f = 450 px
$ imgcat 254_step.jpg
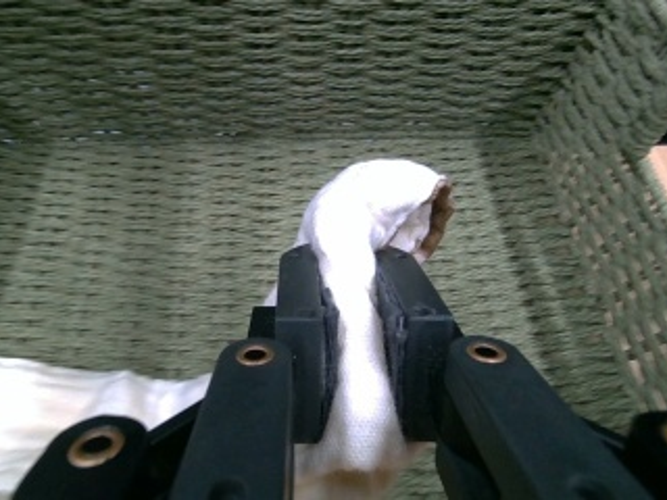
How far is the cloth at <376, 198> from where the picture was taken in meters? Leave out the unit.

0.095

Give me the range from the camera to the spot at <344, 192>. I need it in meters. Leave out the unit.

0.095

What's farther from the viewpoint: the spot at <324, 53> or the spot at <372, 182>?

spot at <324, 53>

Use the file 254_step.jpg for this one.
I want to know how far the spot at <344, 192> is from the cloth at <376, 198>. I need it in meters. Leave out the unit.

0.007

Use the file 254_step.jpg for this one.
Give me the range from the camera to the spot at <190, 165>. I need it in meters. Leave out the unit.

0.298

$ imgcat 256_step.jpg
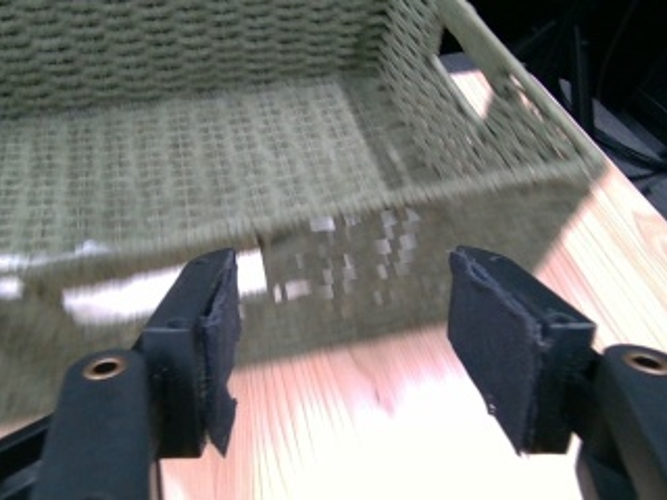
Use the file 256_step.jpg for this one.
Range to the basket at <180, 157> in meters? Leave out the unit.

0.350

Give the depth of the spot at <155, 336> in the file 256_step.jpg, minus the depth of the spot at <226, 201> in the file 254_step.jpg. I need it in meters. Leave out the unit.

-0.218

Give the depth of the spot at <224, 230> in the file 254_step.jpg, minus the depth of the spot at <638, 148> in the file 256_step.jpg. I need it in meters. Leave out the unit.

-1.141

